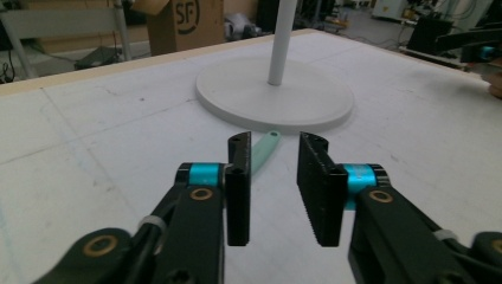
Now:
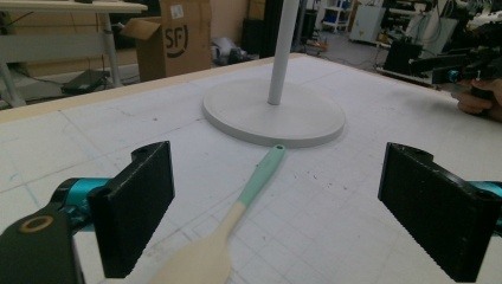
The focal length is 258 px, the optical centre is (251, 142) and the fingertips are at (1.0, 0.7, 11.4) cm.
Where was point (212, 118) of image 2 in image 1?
[203, 100]
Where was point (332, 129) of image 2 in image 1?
[336, 114]
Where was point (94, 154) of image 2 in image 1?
[68, 137]
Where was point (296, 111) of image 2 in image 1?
[298, 93]
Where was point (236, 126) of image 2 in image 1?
[227, 108]
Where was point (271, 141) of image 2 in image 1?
[266, 126]
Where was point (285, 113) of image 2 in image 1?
[286, 94]
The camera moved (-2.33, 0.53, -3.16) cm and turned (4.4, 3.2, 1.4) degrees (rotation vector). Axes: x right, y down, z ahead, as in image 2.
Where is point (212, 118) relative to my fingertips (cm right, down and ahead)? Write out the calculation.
Match in image 1: (203, 100)
Lens distortion: small
Without the rotation = (203, 100) rotated by (-4.4, -3.2, -1.4) degrees = (188, 121)
Parallax in x = 188 - 212 = -24 px
Pixels from centre = 188 - 251 = -63 px
Depth = (focal length * move right - pixels from centre * move ahead) / parallax = (258 * (-2.33) - (-63) * (-3.16)) / (-24) = (-601.14 - 199.08) / (-24) = -800.22 / (-24) = 33.3 cm
Right of the camera = (x - centre x) * depth / focal length = (212 - 251) * 33.3 / 258 = -5.0 cm
Down from the camera = (y - centre y) * depth / focal length = (118 - 142) * 33.3 / 258 = -3.1 cm
Offset = (right, down, depth) - fingertips = (-5.0, -3.1, 33.3) - (1.0, 0.7, 11.4) = (-6.0, -3.8, 21.9) cm
Would the fingertips close on that exact spot? no
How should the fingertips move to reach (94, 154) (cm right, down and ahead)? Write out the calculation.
Match in image 1: (68, 137)
Lens distortion: small
Without the rotation = (68, 137) rotated by (-4.4, -3.2, -1.4) degrees = (45, 162)
Parallax in x = 45 - 94 = -49 px
Pixels from centre = 45 - 251 = -206 px
Depth = (focal length * move right - pixels from centre * move ahead) / parallax = (258 * (-2.33) - (-206) * (-3.16)) / (-49) = (-601.14 - 650.96) / (-49) = -1252.1 / (-49) = 25.6 cm
Right of the camera ~ -15.8 cm
Down from the camera ~ 1.2 cm
Offset = (right, down, depth) - fingertips = (-15.8, 1.2, 25.6) - (1.0, 0.7, 11.4) = (-16.8, 0.5, 14.2) cm
Would the fingertips close on that exact spot? no
